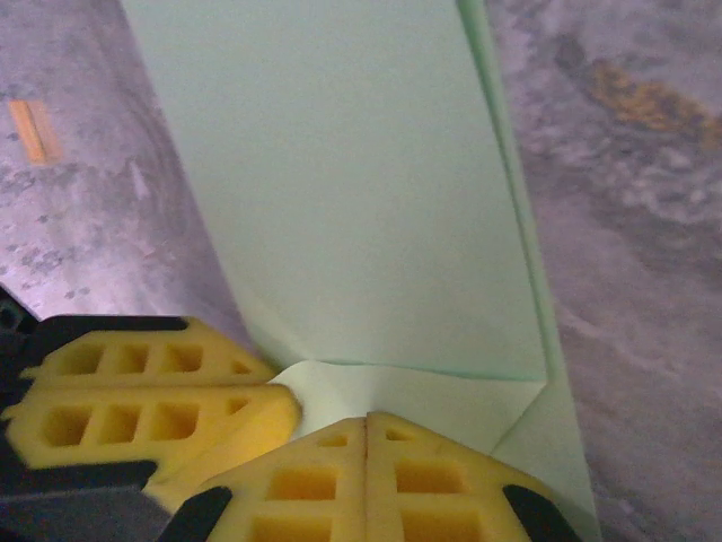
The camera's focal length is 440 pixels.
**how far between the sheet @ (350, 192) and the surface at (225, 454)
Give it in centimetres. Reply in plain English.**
Best guess: 6.9 cm.

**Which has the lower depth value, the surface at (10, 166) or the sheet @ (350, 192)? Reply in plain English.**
The sheet @ (350, 192), I think.

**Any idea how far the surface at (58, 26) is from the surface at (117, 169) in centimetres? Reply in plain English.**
Best guess: 8.6 cm.

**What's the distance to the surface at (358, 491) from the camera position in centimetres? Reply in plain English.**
Around 6.3 cm.

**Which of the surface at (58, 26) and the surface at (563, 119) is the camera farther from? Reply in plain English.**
The surface at (58, 26) is further.

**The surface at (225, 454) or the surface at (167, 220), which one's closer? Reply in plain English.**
The surface at (225, 454) is closer.

